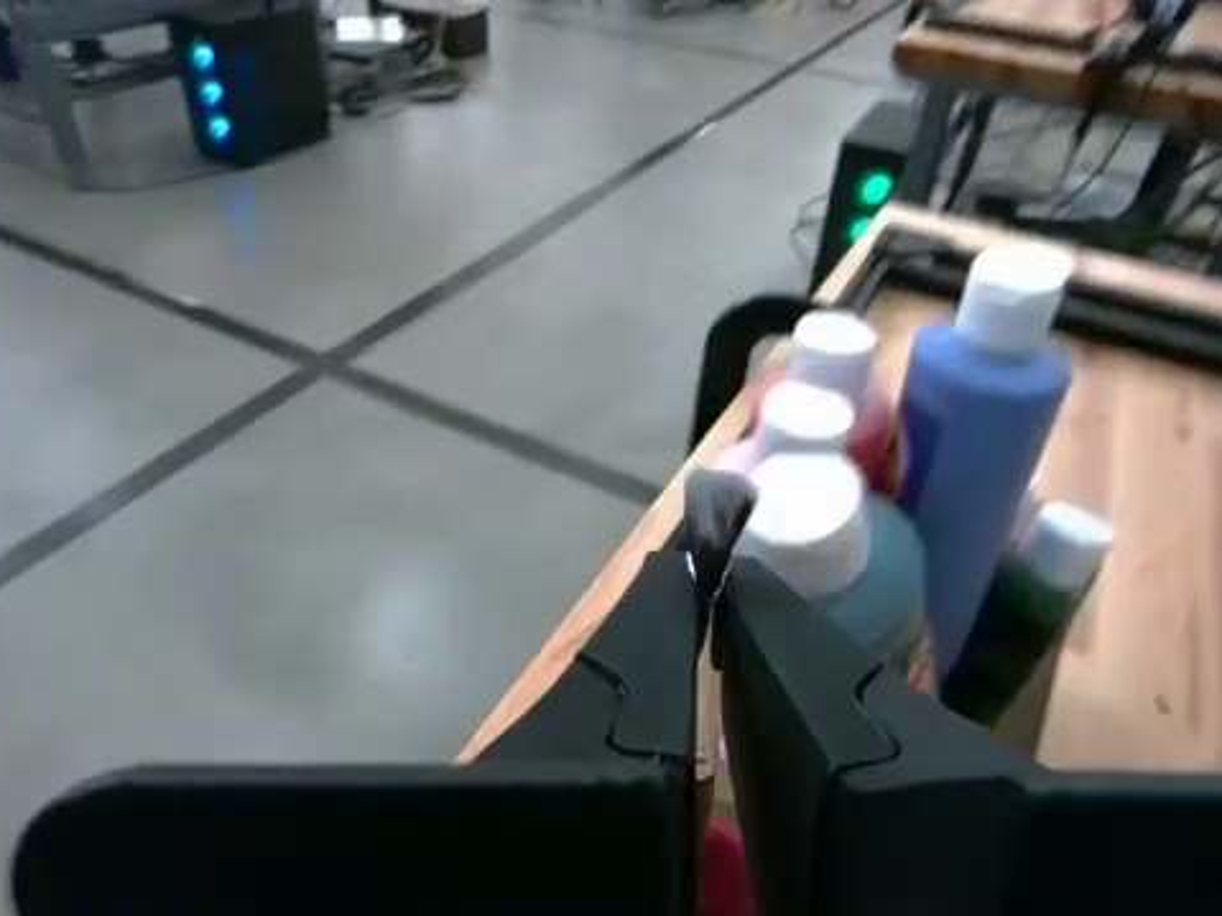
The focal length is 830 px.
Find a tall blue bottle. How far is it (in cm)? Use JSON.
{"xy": [988, 371], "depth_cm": 25.6}
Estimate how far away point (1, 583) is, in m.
1.48
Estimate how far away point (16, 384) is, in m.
1.94
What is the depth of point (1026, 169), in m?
2.74
